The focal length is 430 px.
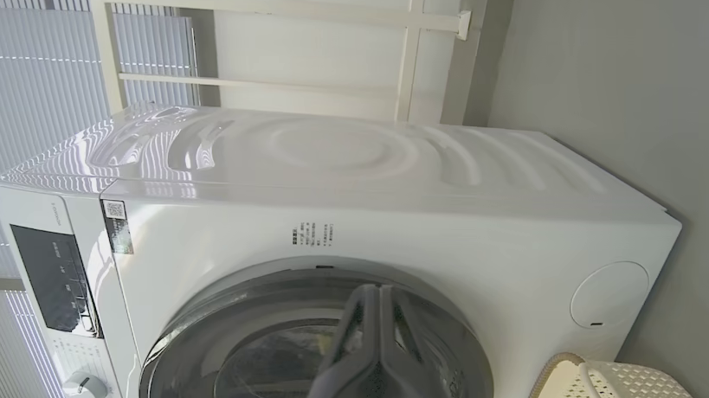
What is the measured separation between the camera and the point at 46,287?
0.486 m

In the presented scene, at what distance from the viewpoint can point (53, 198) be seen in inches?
17.19

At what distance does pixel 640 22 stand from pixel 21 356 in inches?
84.66

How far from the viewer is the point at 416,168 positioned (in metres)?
0.553

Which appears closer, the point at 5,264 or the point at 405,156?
the point at 405,156

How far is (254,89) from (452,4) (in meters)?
0.573

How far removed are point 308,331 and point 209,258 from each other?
0.142 meters

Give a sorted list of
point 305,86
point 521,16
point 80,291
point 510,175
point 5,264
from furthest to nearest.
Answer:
point 5,264
point 305,86
point 521,16
point 510,175
point 80,291

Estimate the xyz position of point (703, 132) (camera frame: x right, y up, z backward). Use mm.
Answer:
(409, 78, -483)

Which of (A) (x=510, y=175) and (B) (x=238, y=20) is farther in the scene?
(B) (x=238, y=20)

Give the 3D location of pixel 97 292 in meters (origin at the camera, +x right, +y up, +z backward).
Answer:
(-0.295, -0.108, -0.484)

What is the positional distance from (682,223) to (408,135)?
0.384 m

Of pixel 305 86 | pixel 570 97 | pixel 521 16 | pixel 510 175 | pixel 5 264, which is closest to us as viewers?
pixel 510 175

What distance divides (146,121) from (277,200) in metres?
0.316

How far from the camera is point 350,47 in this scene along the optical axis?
1.119 metres

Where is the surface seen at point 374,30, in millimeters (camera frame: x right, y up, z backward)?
(51, 426, -1105)

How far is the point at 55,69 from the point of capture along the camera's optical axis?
1.212 m

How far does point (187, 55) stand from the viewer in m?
1.142

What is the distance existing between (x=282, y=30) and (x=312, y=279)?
0.841m

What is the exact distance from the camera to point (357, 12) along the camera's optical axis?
1.035 metres

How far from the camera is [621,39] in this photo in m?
0.640

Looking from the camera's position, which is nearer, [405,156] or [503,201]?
[503,201]

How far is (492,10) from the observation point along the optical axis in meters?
1.038
